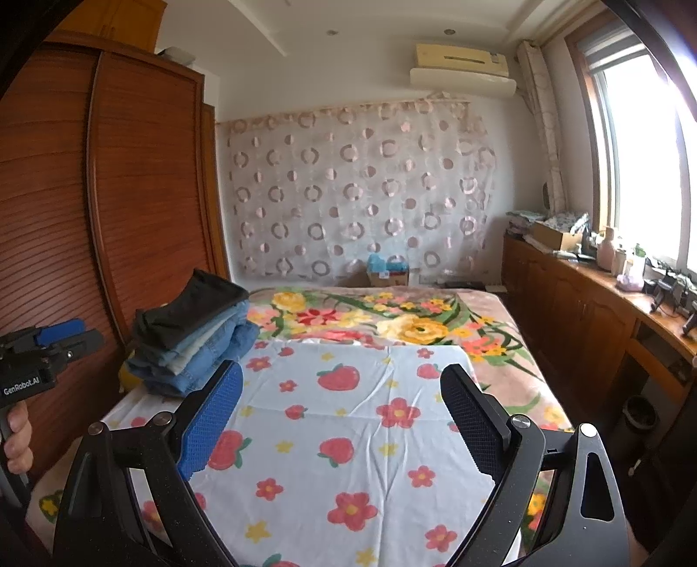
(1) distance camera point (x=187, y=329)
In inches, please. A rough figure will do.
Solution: Its depth is about 16 inches.
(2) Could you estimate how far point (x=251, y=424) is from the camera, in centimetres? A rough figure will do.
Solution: The depth is 37 centimetres.
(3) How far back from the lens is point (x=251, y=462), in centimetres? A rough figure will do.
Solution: 30 centimetres, roughly.
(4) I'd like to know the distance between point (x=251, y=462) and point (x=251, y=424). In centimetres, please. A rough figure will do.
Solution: Close to 8 centimetres.
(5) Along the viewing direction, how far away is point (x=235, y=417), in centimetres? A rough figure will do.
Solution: Around 38 centimetres.
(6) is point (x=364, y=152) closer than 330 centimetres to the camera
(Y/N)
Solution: Y
